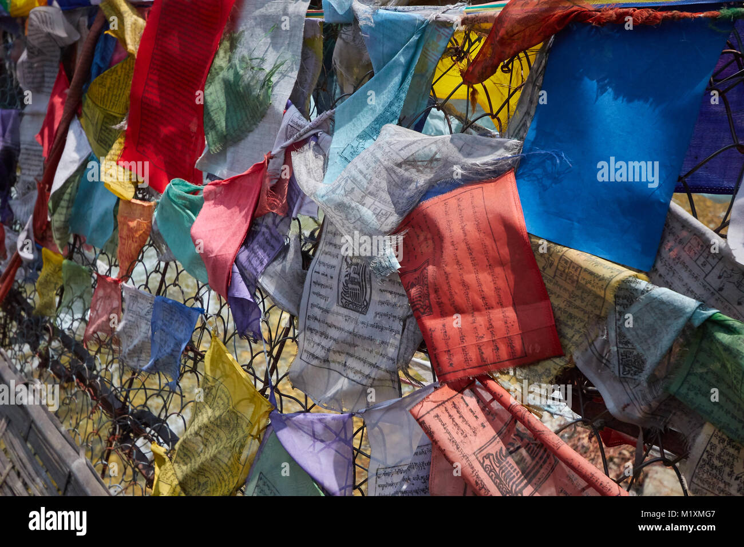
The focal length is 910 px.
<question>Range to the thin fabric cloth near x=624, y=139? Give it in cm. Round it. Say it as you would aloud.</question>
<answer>one hundred six centimetres</answer>
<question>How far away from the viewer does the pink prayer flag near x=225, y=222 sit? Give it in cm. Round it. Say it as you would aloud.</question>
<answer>one hundred forty-three centimetres</answer>
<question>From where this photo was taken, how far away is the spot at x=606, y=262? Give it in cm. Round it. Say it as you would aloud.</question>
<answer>one hundred six centimetres</answer>
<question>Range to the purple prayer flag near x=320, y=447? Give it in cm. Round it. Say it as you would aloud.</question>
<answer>one hundred thirty-five centimetres</answer>
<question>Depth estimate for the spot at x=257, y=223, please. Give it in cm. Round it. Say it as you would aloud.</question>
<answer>one hundred forty-three centimetres</answer>
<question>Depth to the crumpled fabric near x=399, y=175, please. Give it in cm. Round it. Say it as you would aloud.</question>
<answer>one hundred nineteen centimetres</answer>
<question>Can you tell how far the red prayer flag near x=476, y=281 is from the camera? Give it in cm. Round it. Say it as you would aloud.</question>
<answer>one hundred fourteen centimetres</answer>
